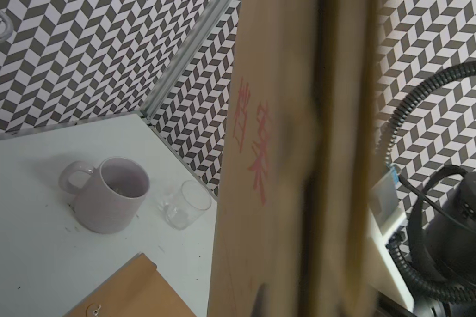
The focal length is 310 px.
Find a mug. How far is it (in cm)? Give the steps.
Pixel: (112, 193)
Endpoints: (101, 162), (109, 233)
Size in pixels = sqrt((109 - 101)^2 + (233 - 162)^2) = 71 px
Actual size: about 11.6 cm
Distance = focal length * actual size / size in pixels = 310 * 11.6 / 71 = 50.6 cm
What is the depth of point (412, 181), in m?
0.711
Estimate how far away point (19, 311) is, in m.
0.393
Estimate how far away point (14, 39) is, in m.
0.452
